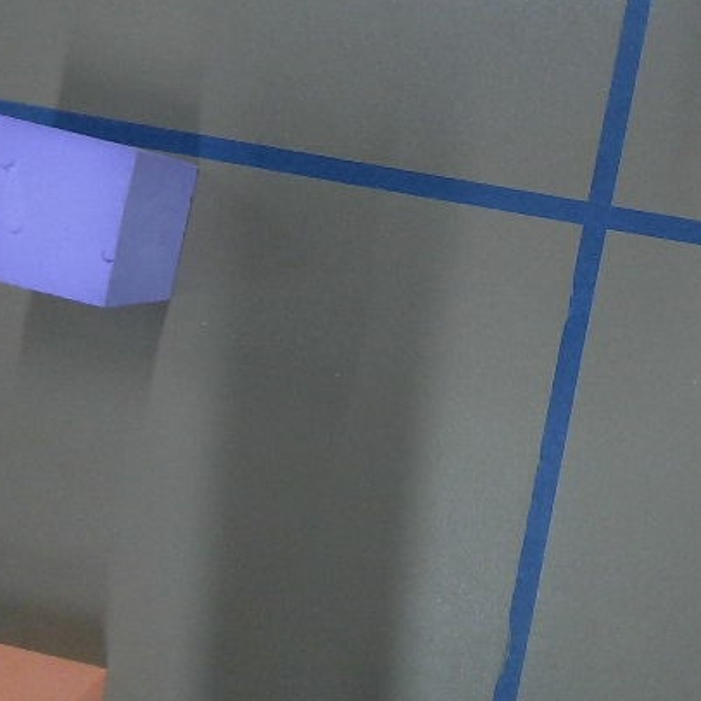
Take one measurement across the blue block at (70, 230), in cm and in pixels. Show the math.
Actual span ~ 5.9 cm
Endpoints: (55, 294), (92, 139)
Span in pixels = sqrt((92 - 55)**2 + (294 - 139)**2) = 159 px
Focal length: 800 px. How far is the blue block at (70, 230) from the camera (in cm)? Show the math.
Depth = focal length * actual span / span in pixels = 800 * 5.9 / 159 = 29.7 cm
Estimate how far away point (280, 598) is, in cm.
35.5
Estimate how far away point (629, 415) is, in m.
0.34
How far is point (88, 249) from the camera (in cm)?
29.3
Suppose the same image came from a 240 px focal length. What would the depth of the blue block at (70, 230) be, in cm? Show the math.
Depth = focal length * actual span / span in pixels = 240 * 5.9 / 159 = 8.9 cm
